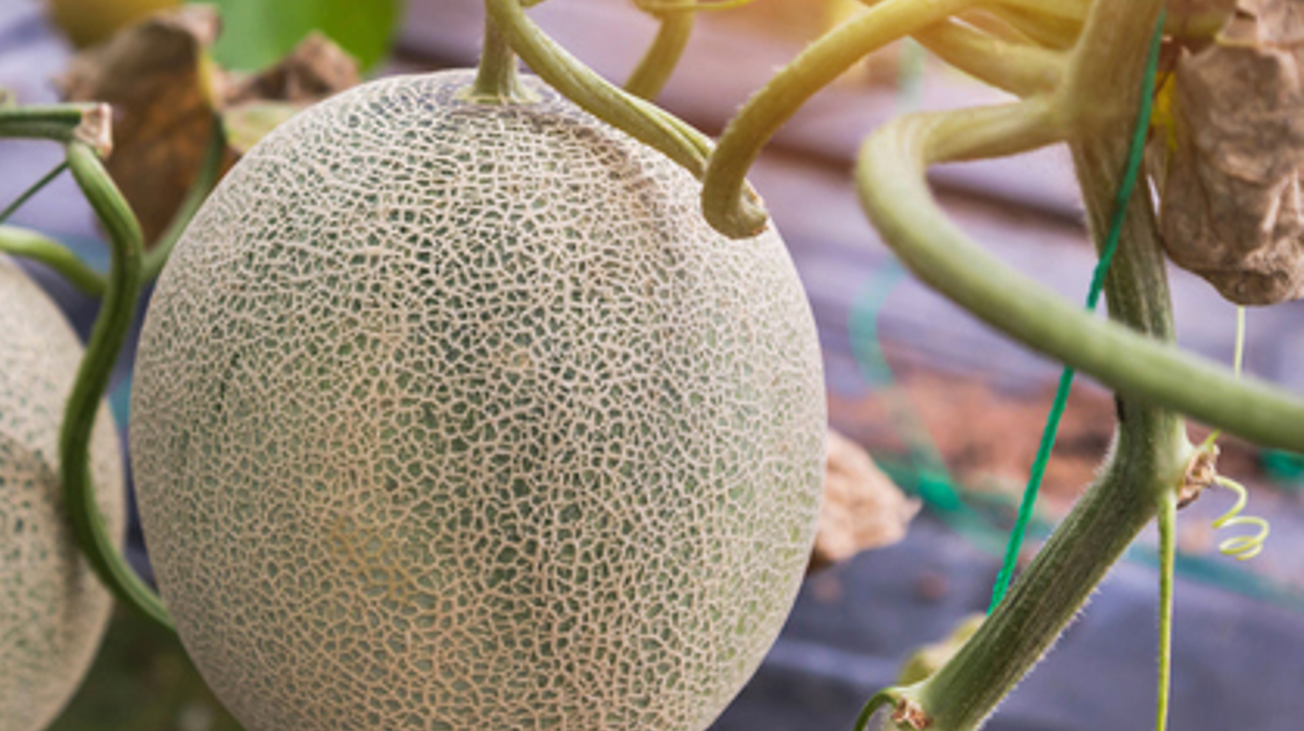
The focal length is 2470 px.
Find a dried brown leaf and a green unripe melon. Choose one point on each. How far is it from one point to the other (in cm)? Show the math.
Dried brown leaf: at (857, 505), depth: about 56.2 cm
Green unripe melon: at (474, 452), depth: about 46.2 cm
Difference across the image: about 9.4 cm
Depth difference = 56.2 - 46.2 = 10.0 cm
Distance = sqrt(difference across the image^2 + depth difference^2) = sqrt(9.4^2 + 10.0^2) = 13.7 cm
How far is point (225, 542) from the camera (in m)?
0.481
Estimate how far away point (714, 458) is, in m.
0.467
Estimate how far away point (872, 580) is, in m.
0.898
